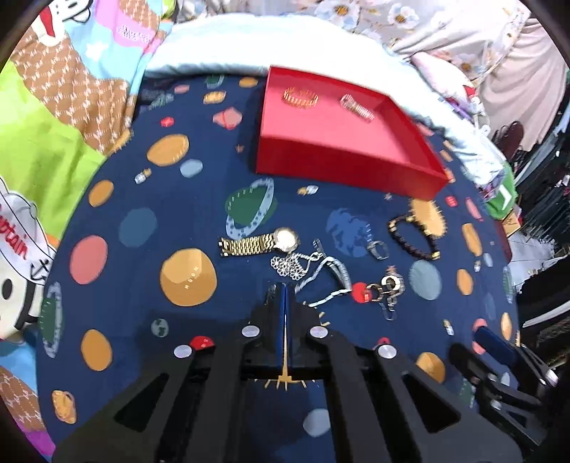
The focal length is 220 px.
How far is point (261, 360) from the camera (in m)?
0.064
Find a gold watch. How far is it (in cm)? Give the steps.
Pixel: (284, 240)
Edge pixels: (218, 244), (298, 239)
Size in the image = √((298 − 218)² + (244 − 239)²) = 80 px
True size ≈ 6.8 cm
Depth = focal length × true size ÷ size in the image = 220 × 6.8 ÷ 80 = 18.7 cm
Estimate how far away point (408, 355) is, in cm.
15.4
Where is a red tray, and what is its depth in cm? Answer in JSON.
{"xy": [390, 167], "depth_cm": 20.8}
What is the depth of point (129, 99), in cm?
26.2
